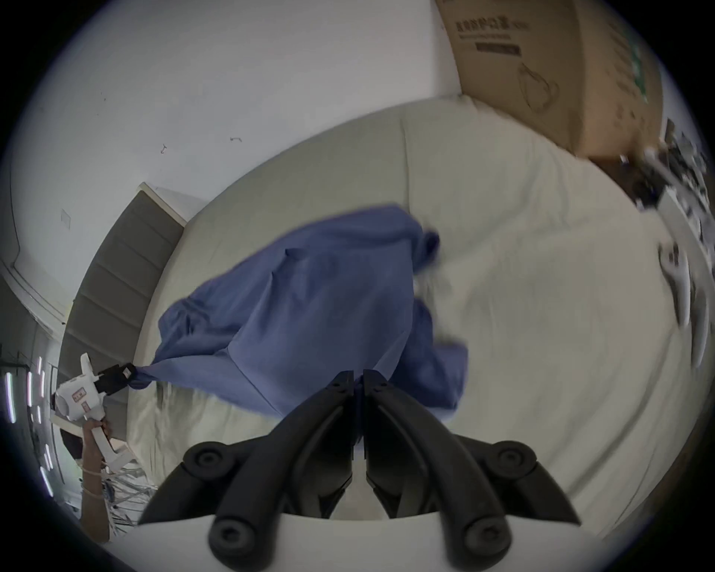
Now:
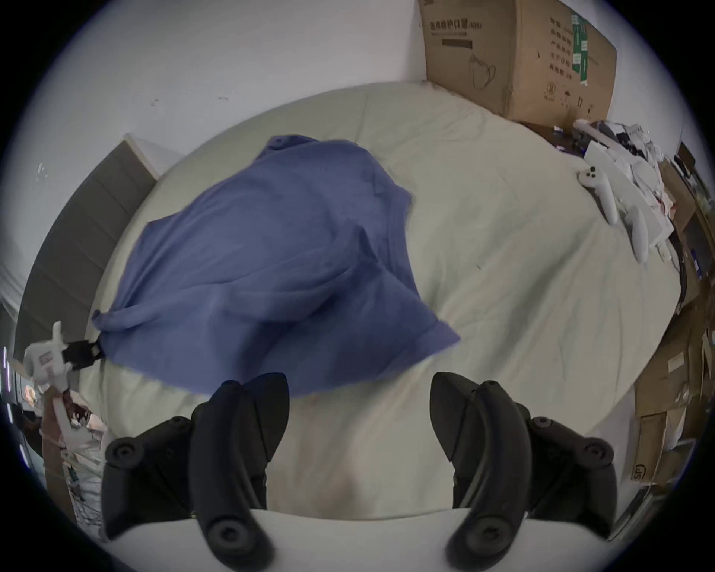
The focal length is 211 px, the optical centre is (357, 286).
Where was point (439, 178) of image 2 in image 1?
[522, 339]
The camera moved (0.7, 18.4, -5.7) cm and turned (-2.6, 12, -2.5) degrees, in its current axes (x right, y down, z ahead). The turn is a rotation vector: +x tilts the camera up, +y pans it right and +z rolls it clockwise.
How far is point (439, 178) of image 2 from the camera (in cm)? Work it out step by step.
Match in image 1: (522, 339)
Lens distortion: too large to triangulate
Estimated depth ≈ 23.6 cm
